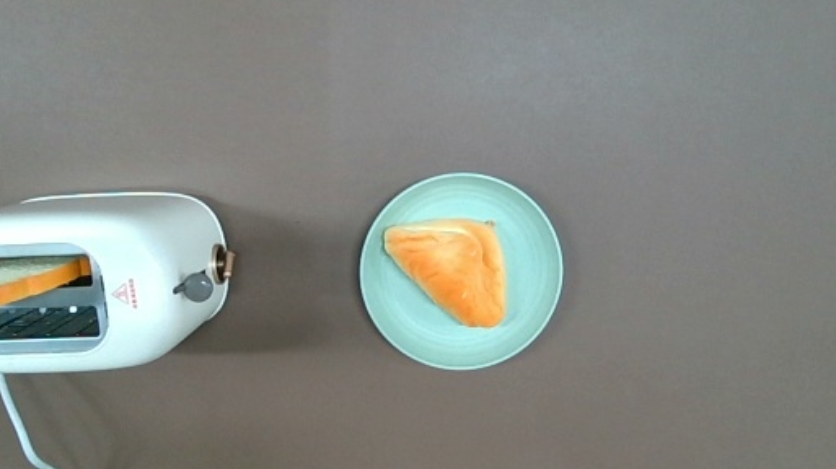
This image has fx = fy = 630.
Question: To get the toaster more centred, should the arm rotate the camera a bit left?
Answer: yes

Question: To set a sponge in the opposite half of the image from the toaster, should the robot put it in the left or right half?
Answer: right

